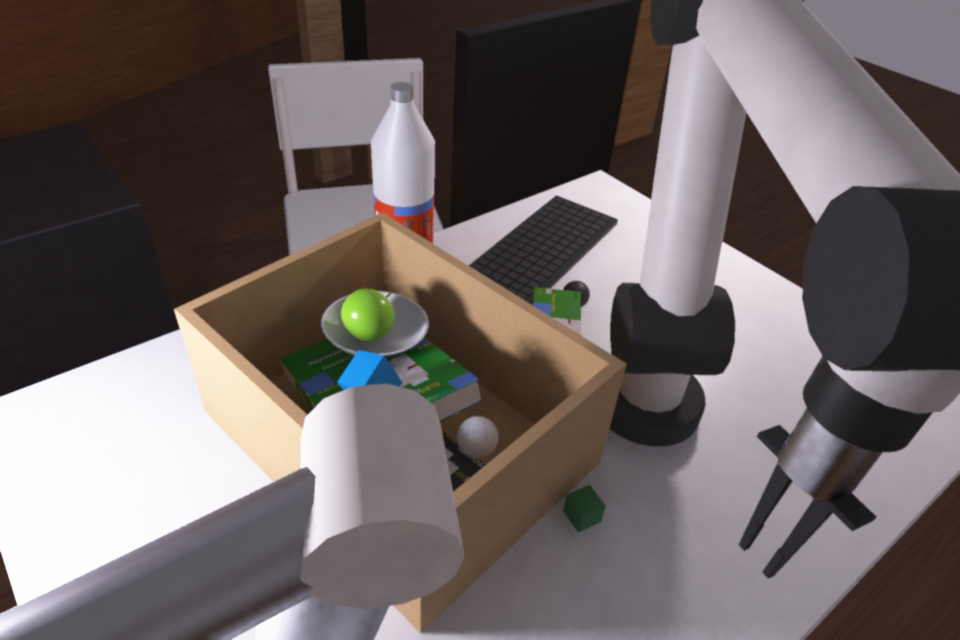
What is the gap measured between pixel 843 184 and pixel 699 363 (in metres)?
0.384

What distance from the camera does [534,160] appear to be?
2.703 meters

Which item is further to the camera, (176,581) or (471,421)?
(471,421)

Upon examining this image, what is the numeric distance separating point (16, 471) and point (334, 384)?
1.244 ft

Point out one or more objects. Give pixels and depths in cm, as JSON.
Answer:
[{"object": "block", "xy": [584, 508], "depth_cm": 77.6}]

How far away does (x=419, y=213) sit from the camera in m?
1.009

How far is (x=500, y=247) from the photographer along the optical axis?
1171 mm

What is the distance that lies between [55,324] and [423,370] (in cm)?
143.6

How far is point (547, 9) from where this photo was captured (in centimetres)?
507.9

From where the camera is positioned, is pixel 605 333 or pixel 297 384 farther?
pixel 605 333

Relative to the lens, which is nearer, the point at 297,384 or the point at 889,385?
the point at 889,385

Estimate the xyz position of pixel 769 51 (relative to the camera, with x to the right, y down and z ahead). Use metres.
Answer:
(0.230, -0.213, 0.559)

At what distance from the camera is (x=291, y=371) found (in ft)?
2.794

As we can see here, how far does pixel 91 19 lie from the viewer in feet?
10.764

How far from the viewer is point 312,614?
0.443 metres

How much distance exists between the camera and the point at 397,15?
15.752 ft

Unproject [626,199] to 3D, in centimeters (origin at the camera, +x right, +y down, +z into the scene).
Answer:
(28.0, -23.0, 134.4)

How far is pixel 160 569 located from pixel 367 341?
0.509 meters
